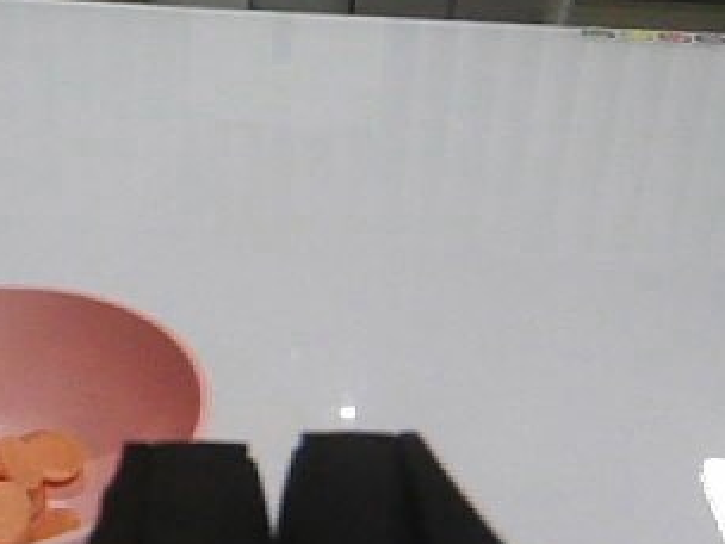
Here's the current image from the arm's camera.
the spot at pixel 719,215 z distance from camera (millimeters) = 637
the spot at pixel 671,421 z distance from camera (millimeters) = 469
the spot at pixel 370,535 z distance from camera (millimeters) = 104
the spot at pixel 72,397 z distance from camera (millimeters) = 402
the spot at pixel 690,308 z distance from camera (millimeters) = 548
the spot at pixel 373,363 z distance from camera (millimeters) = 484
